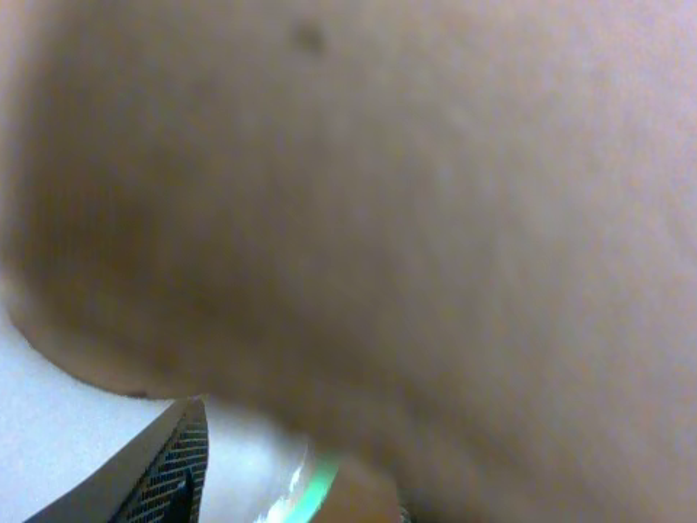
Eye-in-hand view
Prompt: Compute the depth of the spot at <542, 285> in camera coordinates.
a. 12.3 cm
b. 22.8 cm
Response: a. 12.3 cm

Prompt: What's the range from the camera to the spot at <112, 177>?
a. 5.0 cm
b. 10.4 cm
c. 2.4 cm
Response: b. 10.4 cm

Prompt: Camera distance of the spot at <285, 161>?
a. 18.8 cm
b. 10.8 cm
Response: b. 10.8 cm

Prompt: Can you tell if the spot at <90, 175> is more than 5 cm away from the camera?
a. Yes
b. No
Response: a. Yes

Prompt: Compute the depth of the spot at <106, 115> in camera coordinates.
a. 10.0 cm
b. 20.6 cm
c. 14.4 cm
d. 7.0 cm
Response: a. 10.0 cm

